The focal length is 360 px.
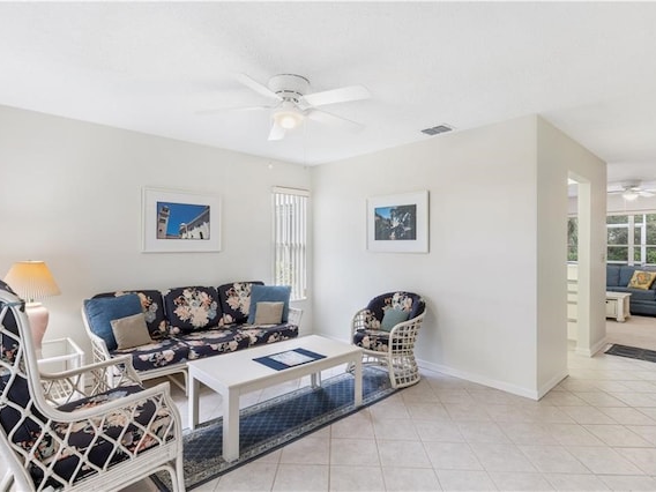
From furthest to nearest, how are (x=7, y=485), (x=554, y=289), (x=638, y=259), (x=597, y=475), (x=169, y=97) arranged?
1. (x=638, y=259)
2. (x=554, y=289)
3. (x=169, y=97)
4. (x=597, y=475)
5. (x=7, y=485)

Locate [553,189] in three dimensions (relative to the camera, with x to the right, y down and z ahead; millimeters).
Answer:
(2128, -529, 3412)

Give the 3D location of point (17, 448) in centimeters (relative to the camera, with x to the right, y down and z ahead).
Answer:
(-123, 81, 139)

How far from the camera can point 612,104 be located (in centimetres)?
292

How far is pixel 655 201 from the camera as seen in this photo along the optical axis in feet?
23.9

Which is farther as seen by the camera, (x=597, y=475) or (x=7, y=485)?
(x=597, y=475)

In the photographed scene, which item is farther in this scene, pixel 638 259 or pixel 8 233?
pixel 638 259

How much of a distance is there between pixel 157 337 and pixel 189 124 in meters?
2.09

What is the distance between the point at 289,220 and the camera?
5087 mm

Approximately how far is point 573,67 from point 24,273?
4.14 metres

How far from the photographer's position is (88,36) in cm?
196

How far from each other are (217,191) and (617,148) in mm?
4693

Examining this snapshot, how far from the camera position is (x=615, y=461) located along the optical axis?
2278 millimetres

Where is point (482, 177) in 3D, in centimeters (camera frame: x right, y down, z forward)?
(150, -67, 351)

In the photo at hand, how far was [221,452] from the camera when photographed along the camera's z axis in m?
2.33

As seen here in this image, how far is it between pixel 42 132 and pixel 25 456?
2839 mm

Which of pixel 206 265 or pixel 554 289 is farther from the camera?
pixel 206 265

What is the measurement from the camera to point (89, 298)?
336cm

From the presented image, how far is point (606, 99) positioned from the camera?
9.29 feet

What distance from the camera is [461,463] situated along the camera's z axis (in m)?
2.25

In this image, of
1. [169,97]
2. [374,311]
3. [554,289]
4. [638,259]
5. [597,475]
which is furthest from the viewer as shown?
[638,259]

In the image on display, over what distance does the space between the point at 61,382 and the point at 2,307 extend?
186 cm

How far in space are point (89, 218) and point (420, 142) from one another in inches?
138
